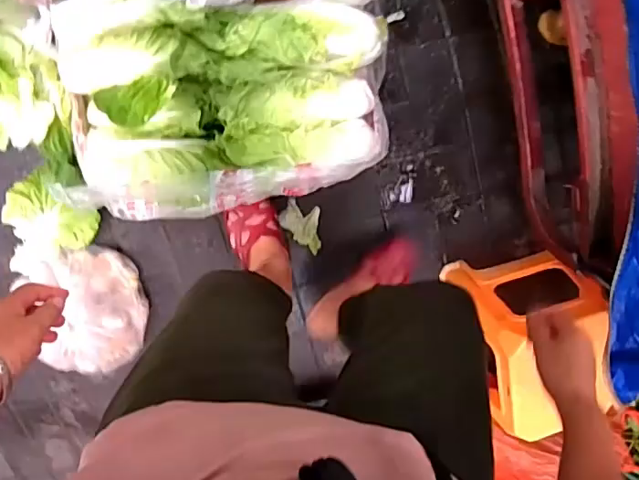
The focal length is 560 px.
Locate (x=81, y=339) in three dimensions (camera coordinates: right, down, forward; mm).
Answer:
(-456, 182, 999)

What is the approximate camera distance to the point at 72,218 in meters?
0.997

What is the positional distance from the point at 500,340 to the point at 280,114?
51.4cm

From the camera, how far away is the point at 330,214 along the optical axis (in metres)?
1.083

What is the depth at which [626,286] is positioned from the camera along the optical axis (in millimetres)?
682

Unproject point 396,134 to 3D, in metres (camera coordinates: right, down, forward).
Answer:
(0.147, -0.200, 1.043)

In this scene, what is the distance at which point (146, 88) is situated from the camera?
2.619 ft

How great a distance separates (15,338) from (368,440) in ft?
0.973

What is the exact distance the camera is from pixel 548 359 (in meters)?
0.498

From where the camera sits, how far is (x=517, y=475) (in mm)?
1157

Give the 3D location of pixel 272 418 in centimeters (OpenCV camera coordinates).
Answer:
(-3.1, 11.9, 36.2)

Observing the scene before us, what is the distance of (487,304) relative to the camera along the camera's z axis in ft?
3.281

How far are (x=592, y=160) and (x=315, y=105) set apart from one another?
0.434 meters

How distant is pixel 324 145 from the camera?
849 mm

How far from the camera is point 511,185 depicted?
110.6cm

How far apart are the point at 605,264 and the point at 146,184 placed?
2.340 ft
